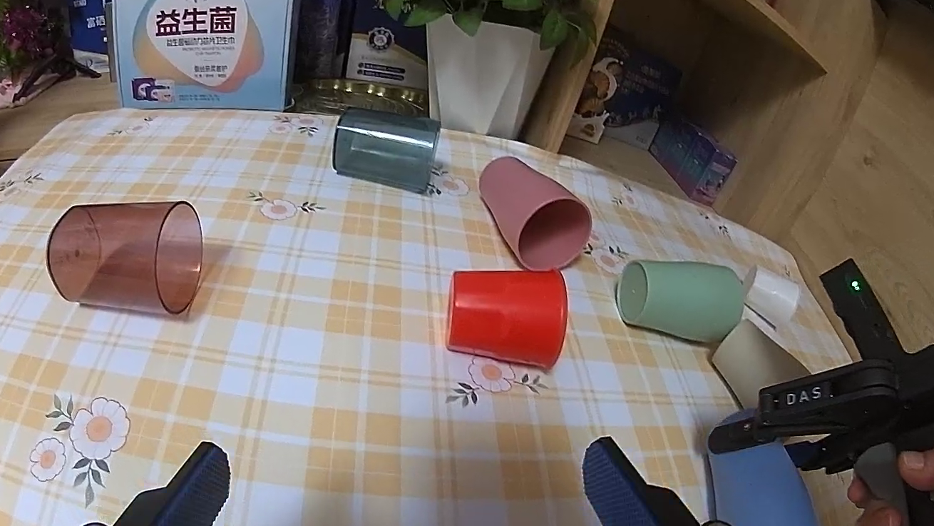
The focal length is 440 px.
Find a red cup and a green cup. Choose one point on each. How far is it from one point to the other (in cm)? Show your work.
Red cup: pixel (511, 317), depth ≈ 24.9 cm
Green cup: pixel (693, 301), depth ≈ 30.2 cm
Difference across the image ≈ 17.4 cm
Depth difference = 30.2 - 24.9 = 5.3 cm
Straight-line distance = sqrt(difference across the image^2 + depth difference^2) = sqrt(17.4^2 + 5.3^2) = 18.2 cm
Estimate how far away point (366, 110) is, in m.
0.38
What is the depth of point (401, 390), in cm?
25.8
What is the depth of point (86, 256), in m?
0.21
